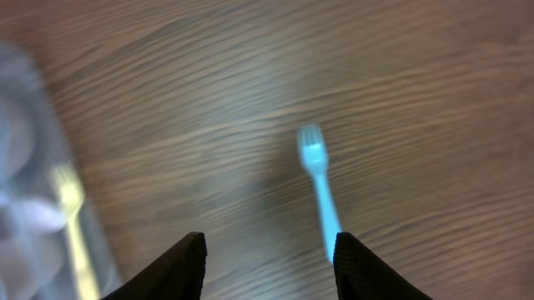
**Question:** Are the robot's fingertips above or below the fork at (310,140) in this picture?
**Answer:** Below.

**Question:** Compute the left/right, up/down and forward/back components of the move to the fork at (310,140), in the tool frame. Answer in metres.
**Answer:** Right: 0.049 m, down: 0.043 m, forward: 0.202 m.

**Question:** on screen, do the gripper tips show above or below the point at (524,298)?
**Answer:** Above.

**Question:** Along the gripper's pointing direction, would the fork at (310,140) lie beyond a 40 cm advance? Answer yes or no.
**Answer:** No.

